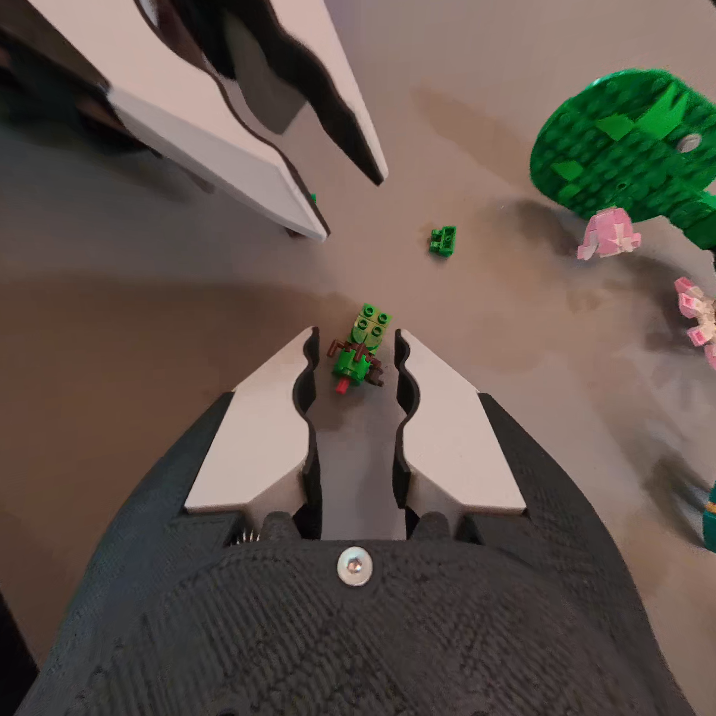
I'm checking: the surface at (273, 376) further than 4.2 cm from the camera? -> yep
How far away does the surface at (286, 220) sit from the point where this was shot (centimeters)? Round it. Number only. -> 10
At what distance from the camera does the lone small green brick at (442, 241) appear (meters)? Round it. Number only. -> 0.17
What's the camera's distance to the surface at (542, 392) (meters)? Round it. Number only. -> 0.18
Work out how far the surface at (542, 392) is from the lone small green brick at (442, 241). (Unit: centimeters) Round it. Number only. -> 11
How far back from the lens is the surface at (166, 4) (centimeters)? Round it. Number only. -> 11
